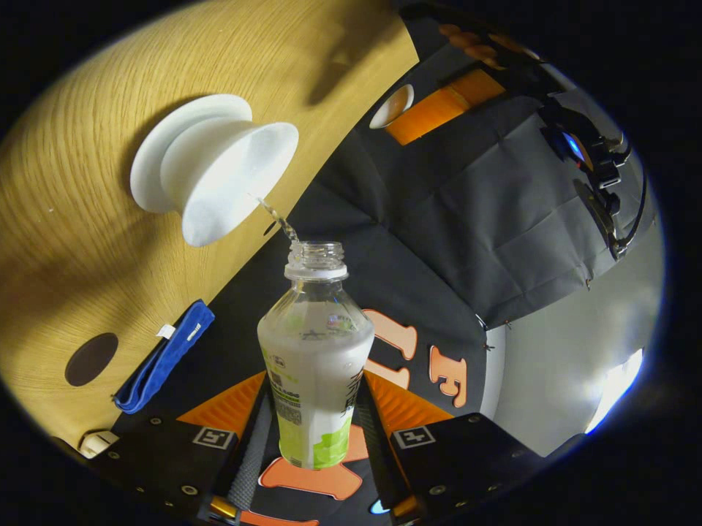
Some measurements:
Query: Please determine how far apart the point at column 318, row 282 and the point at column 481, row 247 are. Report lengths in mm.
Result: From the point at column 318, row 282 to the point at column 481, row 247 it is 1142 millimeters.
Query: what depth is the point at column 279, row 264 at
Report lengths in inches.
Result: From the lens, the point at column 279, row 264 is about 25.2 inches away.
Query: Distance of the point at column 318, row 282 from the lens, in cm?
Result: The point at column 318, row 282 is at a depth of 9.8 centimeters.
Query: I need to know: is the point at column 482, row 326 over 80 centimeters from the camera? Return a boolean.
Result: True
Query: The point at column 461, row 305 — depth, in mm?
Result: The camera is separated from the point at column 461, row 305 by 1182 millimeters.
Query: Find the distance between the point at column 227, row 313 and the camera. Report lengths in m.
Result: In camera coordinates, the point at column 227, row 313 has a depth of 0.504 meters.
